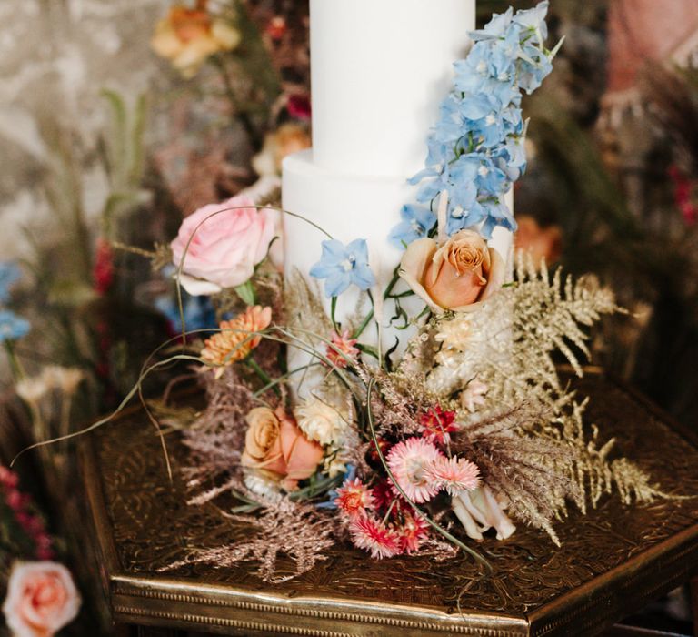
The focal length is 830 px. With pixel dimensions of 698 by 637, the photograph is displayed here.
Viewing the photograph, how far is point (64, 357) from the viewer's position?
1.41 meters

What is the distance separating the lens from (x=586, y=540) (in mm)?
812

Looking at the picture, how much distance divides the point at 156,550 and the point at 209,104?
0.83m

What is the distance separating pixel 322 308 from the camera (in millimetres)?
873

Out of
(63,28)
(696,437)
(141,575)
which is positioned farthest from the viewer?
(63,28)

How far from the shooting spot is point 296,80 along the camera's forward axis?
4.66 feet

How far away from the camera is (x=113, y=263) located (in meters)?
1.41

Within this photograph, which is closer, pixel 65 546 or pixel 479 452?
pixel 479 452

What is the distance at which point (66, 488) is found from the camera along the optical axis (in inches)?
57.4

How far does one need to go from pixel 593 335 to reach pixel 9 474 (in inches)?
41.3

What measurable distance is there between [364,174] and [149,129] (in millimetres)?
632

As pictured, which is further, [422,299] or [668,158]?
[668,158]

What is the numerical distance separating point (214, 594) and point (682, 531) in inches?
17.9

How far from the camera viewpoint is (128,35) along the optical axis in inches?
52.7

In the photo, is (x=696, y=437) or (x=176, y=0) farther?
(x=176, y=0)

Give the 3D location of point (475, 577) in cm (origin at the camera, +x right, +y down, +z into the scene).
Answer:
(12, 23, 75)

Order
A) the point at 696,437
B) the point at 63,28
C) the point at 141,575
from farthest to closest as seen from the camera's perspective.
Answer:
the point at 63,28
the point at 696,437
the point at 141,575

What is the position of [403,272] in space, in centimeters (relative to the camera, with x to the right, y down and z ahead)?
(5, -4, 76)

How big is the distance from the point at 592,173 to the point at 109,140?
827mm

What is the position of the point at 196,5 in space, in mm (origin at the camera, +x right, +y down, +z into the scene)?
(-249, -513, 1360)

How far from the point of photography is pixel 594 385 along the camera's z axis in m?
1.19

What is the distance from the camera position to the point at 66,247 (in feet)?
4.50

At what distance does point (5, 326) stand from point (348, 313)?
0.73m
